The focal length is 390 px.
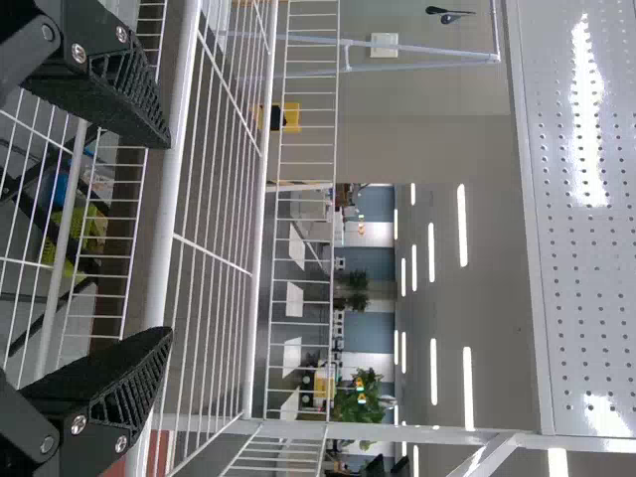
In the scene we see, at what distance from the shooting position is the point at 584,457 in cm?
209.6

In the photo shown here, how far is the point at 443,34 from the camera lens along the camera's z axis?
1.677 m

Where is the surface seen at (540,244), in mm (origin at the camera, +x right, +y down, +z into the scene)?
(273, 11, 489)

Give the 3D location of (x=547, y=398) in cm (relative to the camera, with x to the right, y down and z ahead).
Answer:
(26.0, 18.9, 44.9)

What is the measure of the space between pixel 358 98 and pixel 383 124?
15.2 cm

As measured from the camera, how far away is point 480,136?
1.757m

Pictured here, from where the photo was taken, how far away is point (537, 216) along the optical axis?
49.6 cm

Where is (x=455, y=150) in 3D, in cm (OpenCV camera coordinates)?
(64.6, -41.7, 189.5)

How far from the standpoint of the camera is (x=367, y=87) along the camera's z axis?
5.451 feet

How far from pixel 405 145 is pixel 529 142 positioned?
1.388 metres

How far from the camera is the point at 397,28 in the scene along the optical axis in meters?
1.709

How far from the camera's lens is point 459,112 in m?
1.596

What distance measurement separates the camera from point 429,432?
449 millimetres

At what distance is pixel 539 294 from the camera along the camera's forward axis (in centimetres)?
47.6
